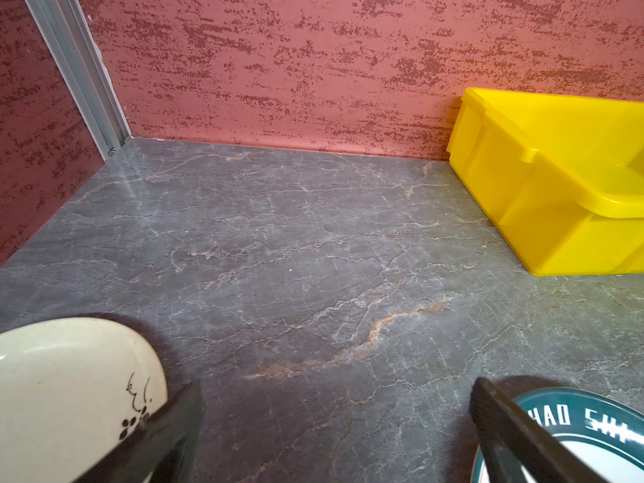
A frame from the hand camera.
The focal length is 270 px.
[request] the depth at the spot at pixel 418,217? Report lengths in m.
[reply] About 0.319 metres.
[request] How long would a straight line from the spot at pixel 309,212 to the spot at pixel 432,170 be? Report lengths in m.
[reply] About 0.210 metres.
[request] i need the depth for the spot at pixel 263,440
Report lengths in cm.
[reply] Roughly 16.6 centimetres.
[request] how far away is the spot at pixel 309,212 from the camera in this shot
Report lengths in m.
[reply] Roughly 0.315 metres from the viewpoint.
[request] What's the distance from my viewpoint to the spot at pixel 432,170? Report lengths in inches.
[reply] 15.6 inches, roughly.
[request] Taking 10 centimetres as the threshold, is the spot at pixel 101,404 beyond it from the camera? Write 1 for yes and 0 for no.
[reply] 1
